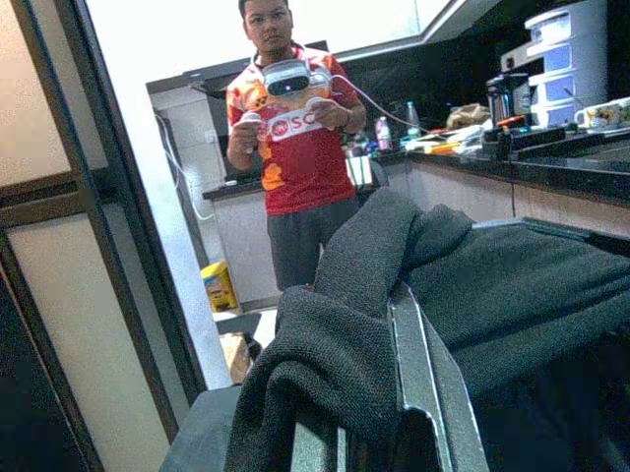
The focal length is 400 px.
the dark knit cloth near x=335, y=355 / point x=290, y=86 distance (cm):
129.4
distance from camera to point x=290, y=86 (cm):
126.6
the dark knit cloth near x=335, y=355 depth value (cm):
7.3
distance between point x=205, y=317 and point x=80, y=412 (cm):
38.8
depth at point x=448, y=426 (cm):
6.3
range point x=448, y=426 to point x=168, y=202 (cm):
117.0
